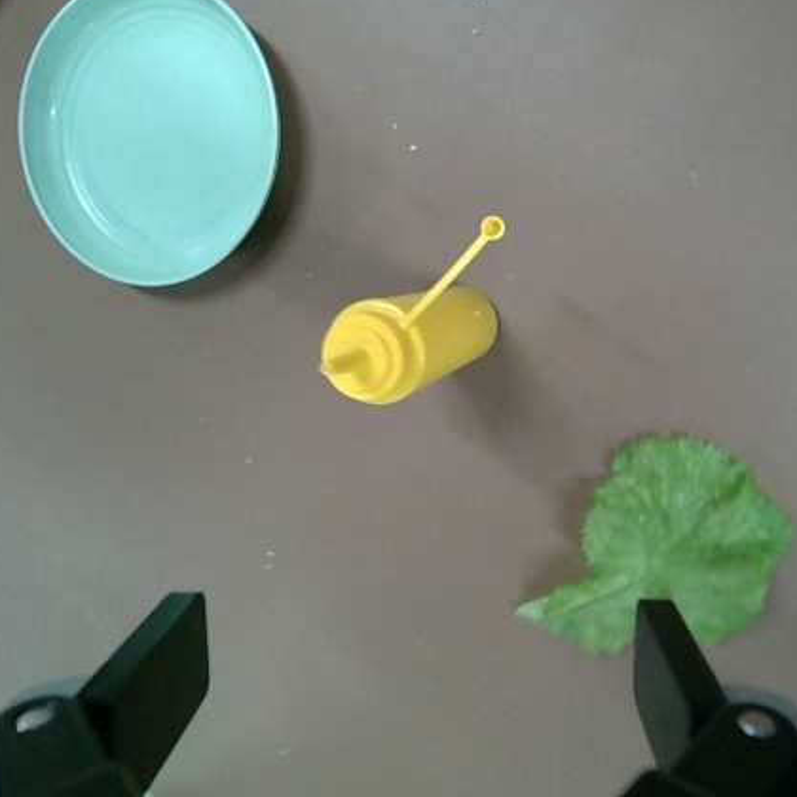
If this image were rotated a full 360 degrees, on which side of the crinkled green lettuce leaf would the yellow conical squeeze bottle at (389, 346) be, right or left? Left.
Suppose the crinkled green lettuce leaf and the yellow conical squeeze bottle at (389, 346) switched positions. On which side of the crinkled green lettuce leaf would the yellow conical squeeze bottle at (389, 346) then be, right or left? Right.
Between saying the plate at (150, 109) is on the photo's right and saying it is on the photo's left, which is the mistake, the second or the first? The first.
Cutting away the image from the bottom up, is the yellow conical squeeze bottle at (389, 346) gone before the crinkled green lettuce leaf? No.
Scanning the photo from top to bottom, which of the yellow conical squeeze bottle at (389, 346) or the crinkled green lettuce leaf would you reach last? The crinkled green lettuce leaf.
